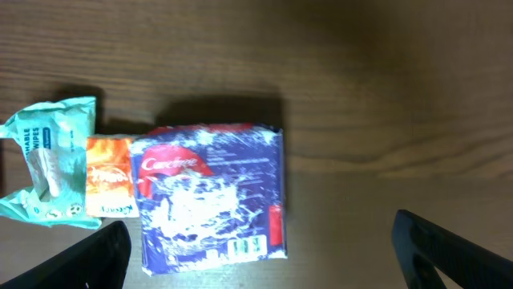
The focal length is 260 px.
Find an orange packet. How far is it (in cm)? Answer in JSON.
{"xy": [109, 183], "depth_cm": 22.6}
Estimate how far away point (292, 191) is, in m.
0.275
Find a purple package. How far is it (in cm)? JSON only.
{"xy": [207, 172], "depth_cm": 20.0}
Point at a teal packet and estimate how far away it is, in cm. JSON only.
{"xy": [50, 128], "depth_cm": 21.4}
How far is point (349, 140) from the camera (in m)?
0.273
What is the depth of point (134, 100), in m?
0.251
